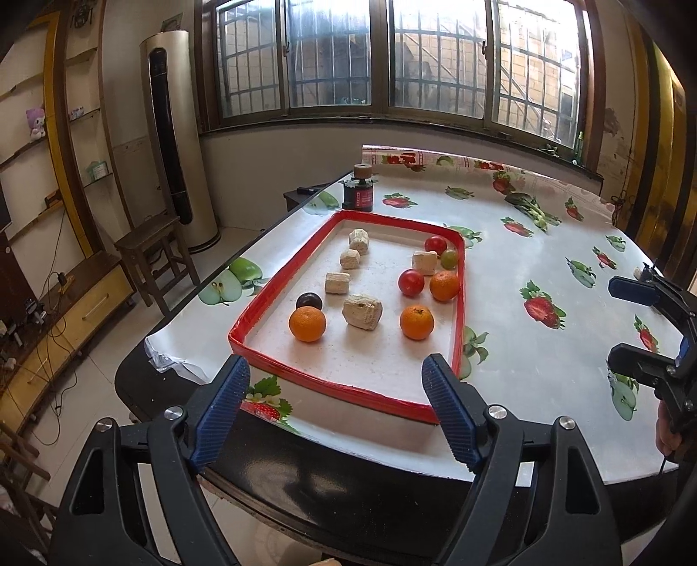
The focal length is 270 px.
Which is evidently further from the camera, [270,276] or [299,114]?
[299,114]

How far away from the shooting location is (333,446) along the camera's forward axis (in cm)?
17.3

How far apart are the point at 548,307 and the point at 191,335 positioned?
0.453 meters

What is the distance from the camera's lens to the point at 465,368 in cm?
23.1

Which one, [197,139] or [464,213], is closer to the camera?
[464,213]

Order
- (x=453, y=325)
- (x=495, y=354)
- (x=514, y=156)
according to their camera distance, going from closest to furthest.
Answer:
(x=495, y=354) < (x=453, y=325) < (x=514, y=156)

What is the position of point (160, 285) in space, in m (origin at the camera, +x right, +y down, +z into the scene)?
(-1.170, 0.001, 1.538)

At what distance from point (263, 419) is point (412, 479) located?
11.1 centimetres

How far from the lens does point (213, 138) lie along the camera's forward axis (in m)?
1.691

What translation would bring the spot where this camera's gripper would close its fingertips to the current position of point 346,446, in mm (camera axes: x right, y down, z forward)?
(9, 85, 44)

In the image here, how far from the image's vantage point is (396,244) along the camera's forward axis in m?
0.404

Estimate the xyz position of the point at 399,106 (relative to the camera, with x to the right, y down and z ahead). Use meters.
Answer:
(0.396, -1.104, 1.349)

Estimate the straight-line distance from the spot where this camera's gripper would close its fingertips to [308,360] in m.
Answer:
0.123

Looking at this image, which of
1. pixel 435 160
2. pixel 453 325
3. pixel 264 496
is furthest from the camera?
pixel 435 160

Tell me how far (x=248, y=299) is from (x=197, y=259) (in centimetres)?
179.4

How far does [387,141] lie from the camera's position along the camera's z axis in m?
1.348

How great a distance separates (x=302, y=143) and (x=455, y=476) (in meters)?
1.760

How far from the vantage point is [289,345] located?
260 mm

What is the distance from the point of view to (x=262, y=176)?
177.3 centimetres

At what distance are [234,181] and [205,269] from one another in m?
0.719

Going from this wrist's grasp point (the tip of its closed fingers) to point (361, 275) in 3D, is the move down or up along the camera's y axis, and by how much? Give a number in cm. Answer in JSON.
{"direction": "up", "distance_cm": 4.8}

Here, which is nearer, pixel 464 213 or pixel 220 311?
pixel 220 311

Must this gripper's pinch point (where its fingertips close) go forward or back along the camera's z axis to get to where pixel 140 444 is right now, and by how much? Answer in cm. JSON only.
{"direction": "back", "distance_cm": 7.6}

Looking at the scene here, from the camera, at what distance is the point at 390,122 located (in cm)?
127.0

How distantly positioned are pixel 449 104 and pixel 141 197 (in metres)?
2.247

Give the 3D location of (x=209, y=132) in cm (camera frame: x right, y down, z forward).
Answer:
(-95.8, -117.3, 164.5)

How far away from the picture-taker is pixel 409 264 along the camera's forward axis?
14.27 inches
